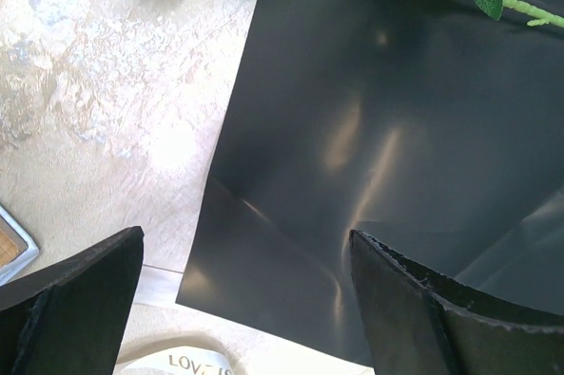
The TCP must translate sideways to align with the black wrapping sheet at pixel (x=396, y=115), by 9.4 centimeters right.
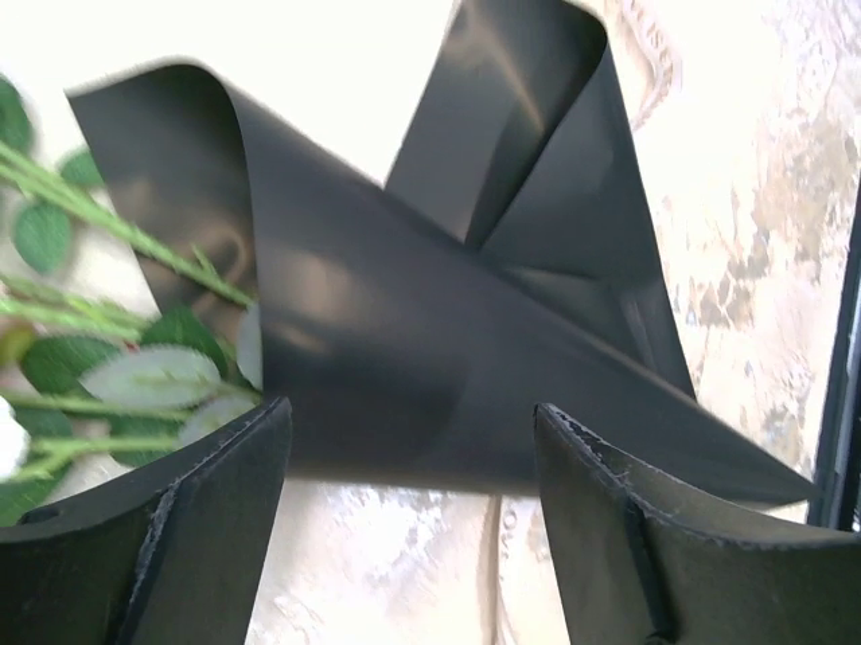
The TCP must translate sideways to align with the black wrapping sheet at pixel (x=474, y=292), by 2.2 centimeters right.
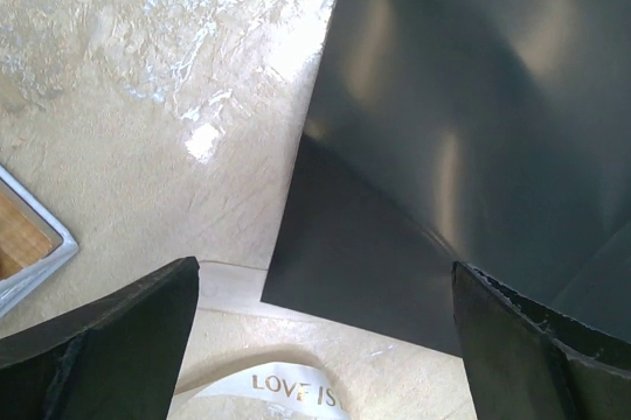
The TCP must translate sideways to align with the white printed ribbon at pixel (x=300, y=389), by 1.8 centimeters left.
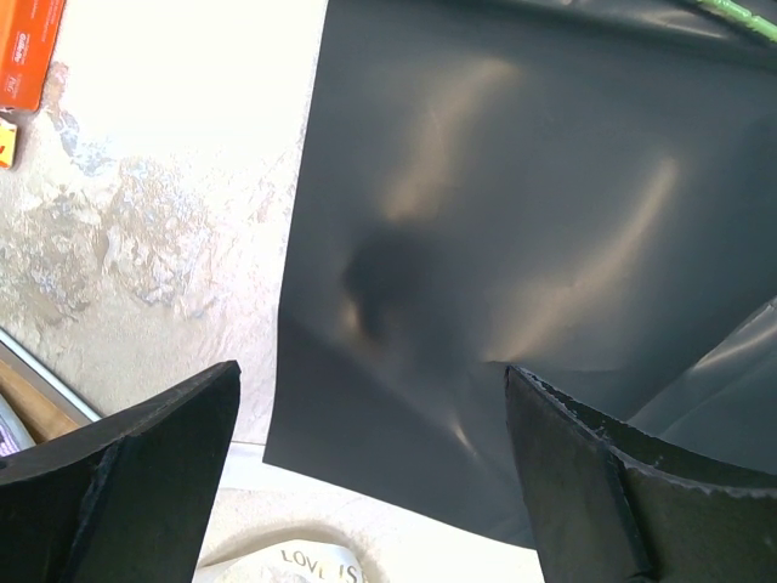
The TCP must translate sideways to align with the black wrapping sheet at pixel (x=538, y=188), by 7.7 centimeters right.
